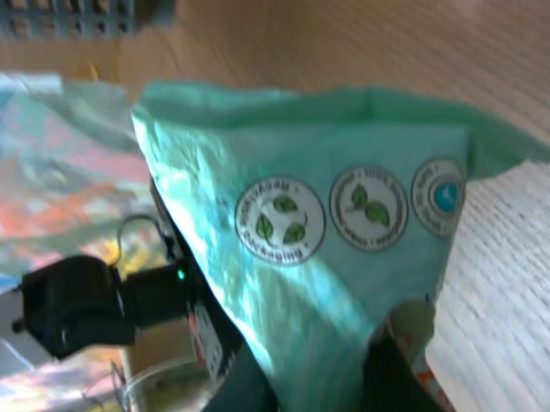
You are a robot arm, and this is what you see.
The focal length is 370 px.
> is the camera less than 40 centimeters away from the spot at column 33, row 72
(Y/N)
N
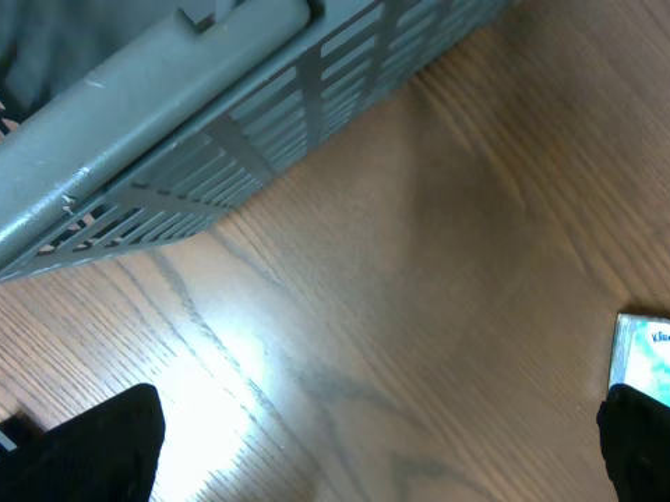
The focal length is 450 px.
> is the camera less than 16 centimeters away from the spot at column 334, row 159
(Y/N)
N
